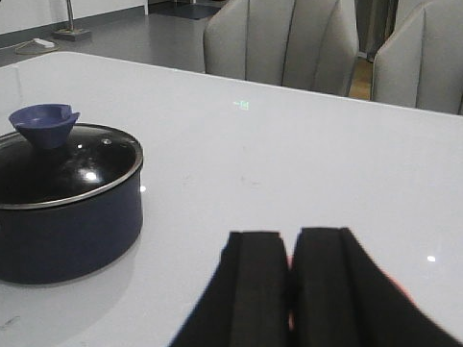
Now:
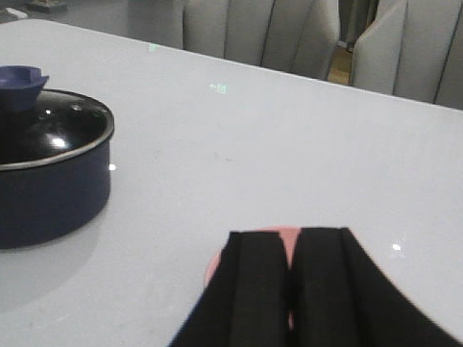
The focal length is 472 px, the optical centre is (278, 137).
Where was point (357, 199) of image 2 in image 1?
[386, 218]
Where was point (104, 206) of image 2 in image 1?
[137, 236]
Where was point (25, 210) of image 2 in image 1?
[62, 246]
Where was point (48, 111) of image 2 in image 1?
[80, 147]
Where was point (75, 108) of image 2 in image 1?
[105, 141]
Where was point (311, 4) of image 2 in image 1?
[328, 20]
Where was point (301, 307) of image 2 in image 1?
on the gripper
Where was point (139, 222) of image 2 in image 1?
[171, 251]
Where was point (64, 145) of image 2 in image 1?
[97, 179]
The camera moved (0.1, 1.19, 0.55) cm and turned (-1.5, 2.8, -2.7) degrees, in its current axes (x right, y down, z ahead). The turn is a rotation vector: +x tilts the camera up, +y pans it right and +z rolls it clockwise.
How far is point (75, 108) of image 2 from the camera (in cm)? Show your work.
In image 1: (105, 141)
Lens distortion: small
Without the rotation = (105, 141) rotated by (1.5, -2.8, 2.7) degrees = (79, 120)
Shift in y = 120 − 108 = 12 px
Pixels from centre = 120 − 137 = -17 px
Depth = (focal length × move down − pixels from centre × move ahead) / shift = (472 × 1.19 − (-17) × 0.55) / 12 = (561.68 − (-9.35)) / 12 = 571.03 / 12 = 47.6 cm
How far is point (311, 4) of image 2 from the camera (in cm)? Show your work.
In image 1: (328, 20)
Lens distortion: small
Without the rotation = (328, 20) rotated by (1.5, -2.8, 2.7) degrees = (311, 9)
Shift in y = 9 − 4 = 5 px, too small to triangulate
Estimated depth ≈ 137.0 cm
